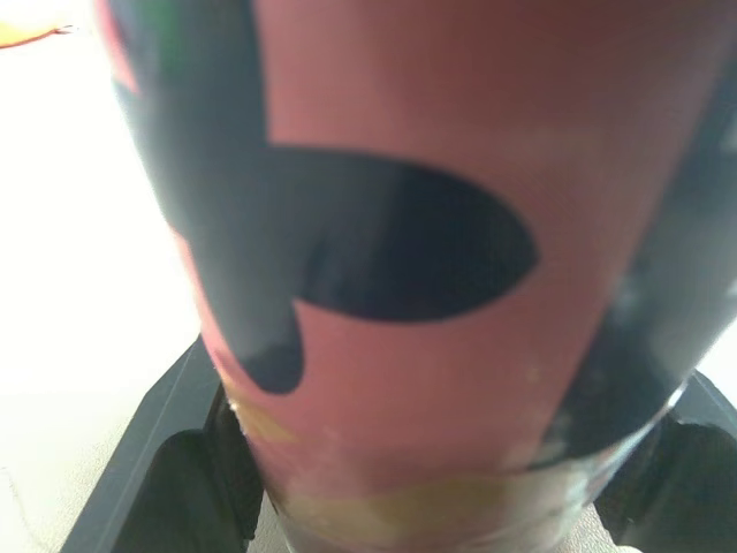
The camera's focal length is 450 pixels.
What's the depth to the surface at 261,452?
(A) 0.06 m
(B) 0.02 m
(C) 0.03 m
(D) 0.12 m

(A) 0.06 m

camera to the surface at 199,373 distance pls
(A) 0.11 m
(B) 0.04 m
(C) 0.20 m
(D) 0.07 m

(D) 0.07 m

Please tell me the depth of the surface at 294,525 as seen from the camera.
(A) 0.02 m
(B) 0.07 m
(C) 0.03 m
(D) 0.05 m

(B) 0.07 m

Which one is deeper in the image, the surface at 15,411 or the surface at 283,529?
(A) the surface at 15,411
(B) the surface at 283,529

(A) the surface at 15,411

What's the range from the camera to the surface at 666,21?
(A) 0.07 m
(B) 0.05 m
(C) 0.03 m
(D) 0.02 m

(C) 0.03 m

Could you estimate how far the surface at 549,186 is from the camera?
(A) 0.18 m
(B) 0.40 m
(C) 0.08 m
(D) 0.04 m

(D) 0.04 m

